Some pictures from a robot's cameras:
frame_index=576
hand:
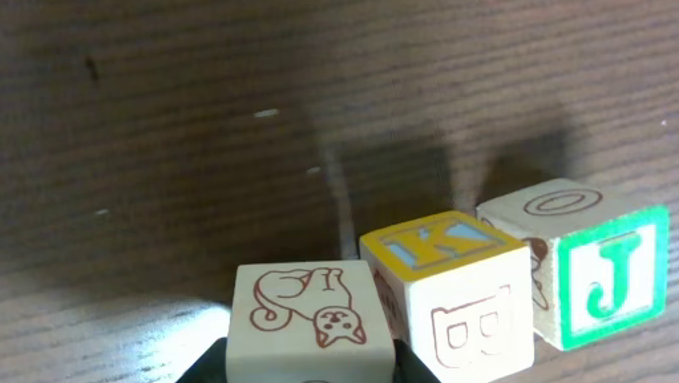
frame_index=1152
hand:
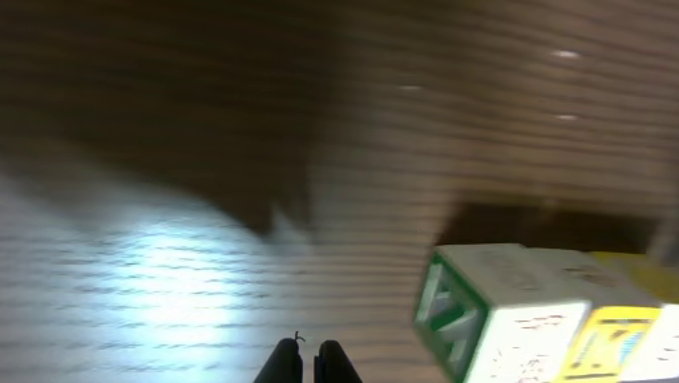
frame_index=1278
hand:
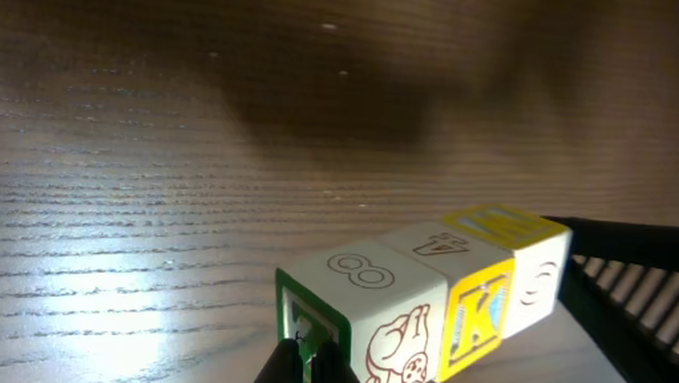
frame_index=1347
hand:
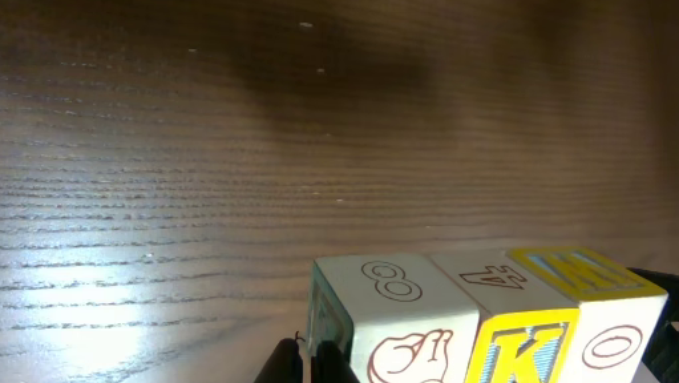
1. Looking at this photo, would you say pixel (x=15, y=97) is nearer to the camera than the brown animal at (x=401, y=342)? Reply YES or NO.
NO
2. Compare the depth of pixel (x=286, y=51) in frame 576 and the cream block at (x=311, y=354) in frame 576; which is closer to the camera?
The cream block at (x=311, y=354) in frame 576 is the nearer one.
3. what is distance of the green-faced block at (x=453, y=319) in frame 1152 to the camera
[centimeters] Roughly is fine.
Maybe 12cm.
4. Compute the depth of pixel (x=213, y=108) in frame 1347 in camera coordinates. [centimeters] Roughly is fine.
Estimated at 16cm.
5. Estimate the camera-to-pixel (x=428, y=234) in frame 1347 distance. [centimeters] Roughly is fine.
Estimated at 23cm.
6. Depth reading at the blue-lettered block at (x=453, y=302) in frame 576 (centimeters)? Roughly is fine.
Roughly 9cm.
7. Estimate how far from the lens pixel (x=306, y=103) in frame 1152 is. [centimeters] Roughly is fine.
It's 10cm away.
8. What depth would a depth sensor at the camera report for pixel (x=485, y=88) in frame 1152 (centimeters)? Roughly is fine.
Roughly 11cm.
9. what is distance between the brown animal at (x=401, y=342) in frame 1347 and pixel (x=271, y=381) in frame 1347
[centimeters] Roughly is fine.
My estimate is 3cm.
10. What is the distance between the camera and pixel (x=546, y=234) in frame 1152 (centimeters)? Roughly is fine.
Looks like 14cm.
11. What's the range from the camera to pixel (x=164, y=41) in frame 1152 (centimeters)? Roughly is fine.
The camera is 9cm from pixel (x=164, y=41) in frame 1152.
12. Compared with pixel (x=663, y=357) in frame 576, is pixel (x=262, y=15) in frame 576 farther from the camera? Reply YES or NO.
NO
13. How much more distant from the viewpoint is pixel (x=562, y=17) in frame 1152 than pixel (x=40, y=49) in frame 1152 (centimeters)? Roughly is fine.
Close to 3cm.
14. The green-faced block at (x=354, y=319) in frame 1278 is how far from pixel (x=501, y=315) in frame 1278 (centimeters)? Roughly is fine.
Around 6cm.
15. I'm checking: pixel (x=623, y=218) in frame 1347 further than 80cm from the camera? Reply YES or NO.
NO
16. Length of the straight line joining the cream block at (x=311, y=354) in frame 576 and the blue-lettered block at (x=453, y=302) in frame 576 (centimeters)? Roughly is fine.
Just about 3cm.
